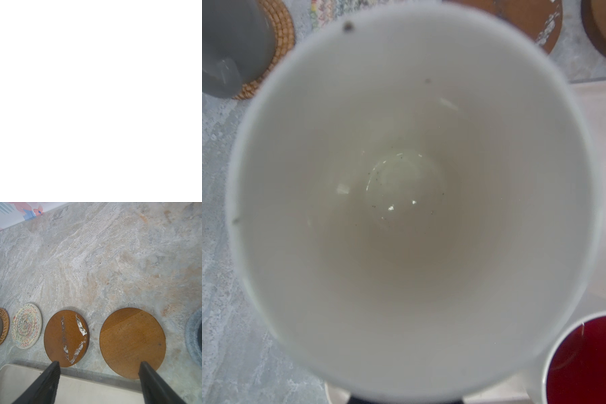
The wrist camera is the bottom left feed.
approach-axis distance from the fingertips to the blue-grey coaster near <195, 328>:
7 cm
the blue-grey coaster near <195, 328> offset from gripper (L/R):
right: 15 cm
